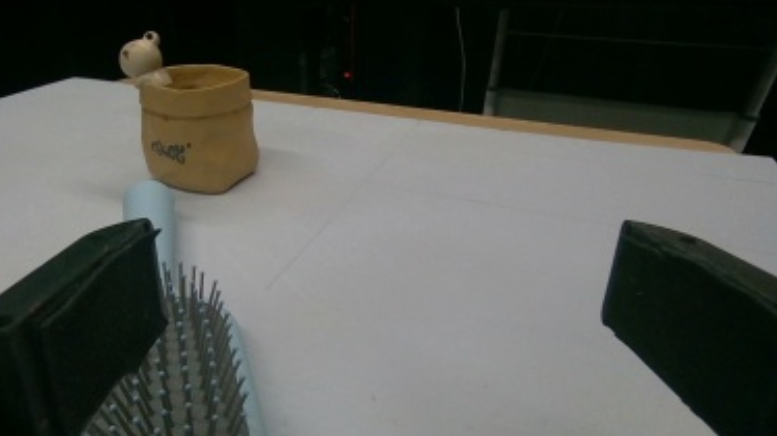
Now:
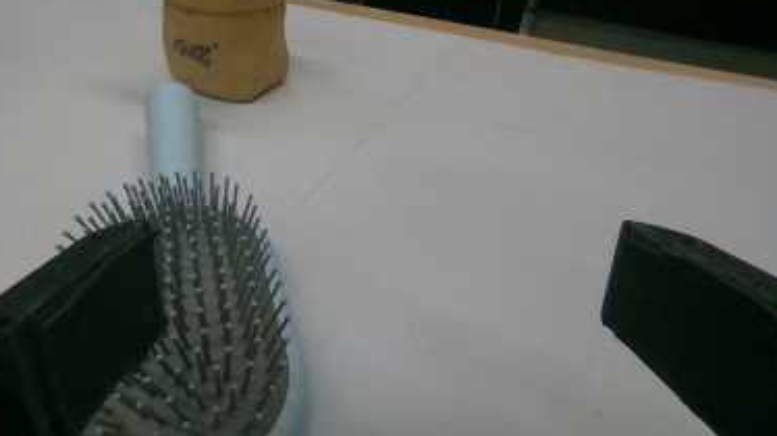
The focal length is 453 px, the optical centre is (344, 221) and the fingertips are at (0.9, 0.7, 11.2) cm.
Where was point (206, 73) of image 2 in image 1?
[181, 170]
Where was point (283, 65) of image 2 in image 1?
[253, 158]
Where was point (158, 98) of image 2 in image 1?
[135, 196]
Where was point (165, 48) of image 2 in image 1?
[143, 150]
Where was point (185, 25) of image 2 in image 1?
[162, 129]
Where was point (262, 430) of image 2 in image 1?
out of view
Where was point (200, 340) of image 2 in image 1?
[162, 421]
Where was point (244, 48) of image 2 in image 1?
[215, 146]
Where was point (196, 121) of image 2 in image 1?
[170, 214]
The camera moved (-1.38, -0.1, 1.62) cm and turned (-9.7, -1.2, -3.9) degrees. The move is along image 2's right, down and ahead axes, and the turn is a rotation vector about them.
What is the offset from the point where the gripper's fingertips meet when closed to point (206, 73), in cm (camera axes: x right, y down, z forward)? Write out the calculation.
In image 1: (181, 170)
Lens distortion: small
Corrected for the turn = (181, 170) rotated by (9.7, 1.2, 3.9) degrees = (193, 80)
Disparity in x = 193 - 206 = -13 px
Pixels from centre = 193 - 344 = -151 px
Depth = (focal length * move right - pixels from centre * move ahead) / disparity = (453 * (-1.38) - (-151) * 1.62) / (-13) = (-625.14 - (-244.62)) / (-13) = -380.52 / (-13) = 29.3 cm
Right of the camera = (x - centre x) * depth / focal length = (206 - 344) * 29.3 / 453 = -8.9 cm
Down from the camera = (y - centre y) * depth / focal length = (73 - 221) * 29.3 / 453 = -9.6 cm
From the fingertips = (right, down, depth) - fingertips = (-8.9, -9.6, 29.3) - (0.9, 0.7, 11.2) = (-9.8, -10.3, 18.1) cm
Between the fingers? no
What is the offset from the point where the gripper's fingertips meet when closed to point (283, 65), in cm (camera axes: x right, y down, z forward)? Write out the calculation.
In image 1: (253, 158)
Lens distortion: small
Corrected for the turn = (253, 158) rotated by (9.7, 1.2, 3.9) degrees = (267, 72)
Disparity in x = 267 - 283 = -16 px
Pixels from centre = 267 - 344 = -77 px
Depth = (focal length * move right - pixels from centre * move ahead) / disparity = (453 * (-1.38) - (-77) * 1.62) / (-16) = (-625.14 - (-124.74)) / (-16) = -500.4 / (-16) = 31.3 cm
Right of the camera = (x - centre x) * depth / focal length = (283 - 344) * 31.3 / 453 = -4.2 cm
Down from the camera = (y - centre y) * depth / focal length = (65 - 221) * 31.3 / 453 = -10.8 cm
From the fingertips = (right, down, depth) - fingertips = (-4.2, -10.8, 31.3) - (0.9, 0.7, 11.2) = (-5.1, -11.5, 20.1) cm
Between the fingers? no
